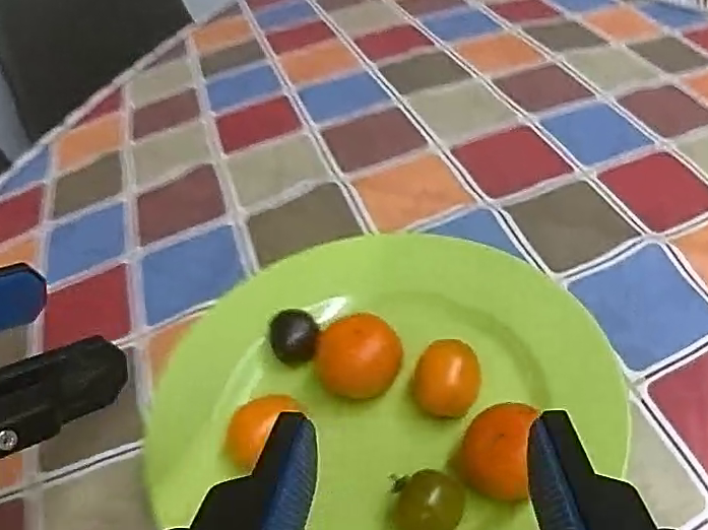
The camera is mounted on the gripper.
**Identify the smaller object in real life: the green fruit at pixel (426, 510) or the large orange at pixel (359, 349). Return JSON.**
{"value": "green fruit"}

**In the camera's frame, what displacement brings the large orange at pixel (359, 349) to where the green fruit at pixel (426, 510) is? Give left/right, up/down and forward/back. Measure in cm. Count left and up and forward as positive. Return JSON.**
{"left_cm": -3.0, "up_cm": -5.7, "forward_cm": -4.8}

